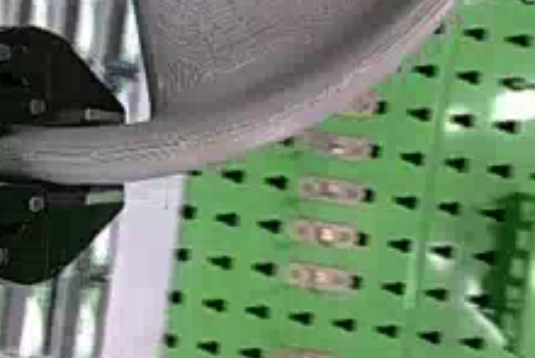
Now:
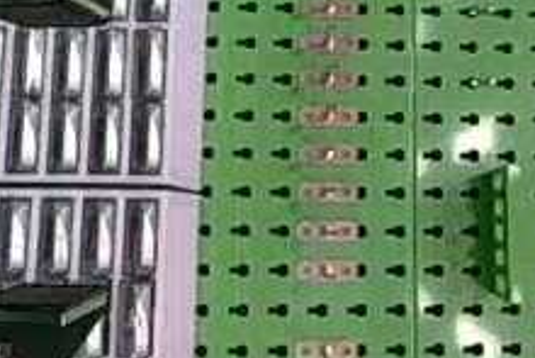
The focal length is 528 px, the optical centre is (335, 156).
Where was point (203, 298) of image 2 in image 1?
[178, 287]
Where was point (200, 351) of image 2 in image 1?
[171, 341]
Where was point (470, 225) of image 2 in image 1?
[486, 250]
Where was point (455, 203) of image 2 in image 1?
[474, 223]
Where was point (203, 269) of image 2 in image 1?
[182, 254]
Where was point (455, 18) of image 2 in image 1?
[510, 4]
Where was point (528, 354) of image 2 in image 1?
out of view
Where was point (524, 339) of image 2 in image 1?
out of view
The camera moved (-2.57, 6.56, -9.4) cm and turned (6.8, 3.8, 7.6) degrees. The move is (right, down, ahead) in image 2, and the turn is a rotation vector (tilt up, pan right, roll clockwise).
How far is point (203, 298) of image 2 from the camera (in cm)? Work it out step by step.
Match in image 1: (178, 287)
Lens distortion: small
Corrected for the turn = (178, 287) rotated by (-6.8, -3.8, -7.6) degrees = (156, 383)
Parallax in y = 383 - 298 = 85 px
Pixels from centre = 383 - 156 = 227 px
Depth = (focal length × move down - pixels from centre × move ahead) / parallax = (528 × 6.56 - 227 × (-9.4)) / 85 = (3463.68 - (-2133.8)) / 85 = 5597.48 / 85 = 65.9 cm
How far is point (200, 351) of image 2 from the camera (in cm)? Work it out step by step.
Match in image 1: (171, 341)
Lens distortion: small
Corrected for the turn = (171, 341) rotated by (-6.8, -3.8, -7.6) degrees = (154, 444)
Parallax in y = 444 - 351 = 93 px
Pixels from centre = 444 - 156 = 288 px
Depth = (focal length × move down - pixels from centre × move ahead) / parallax = (528 × 6.56 - 288 × (-9.4)) / 93 = (3463.68 - (-2707.2)) / 93 = 6170.88 / 93 = 66.4 cm
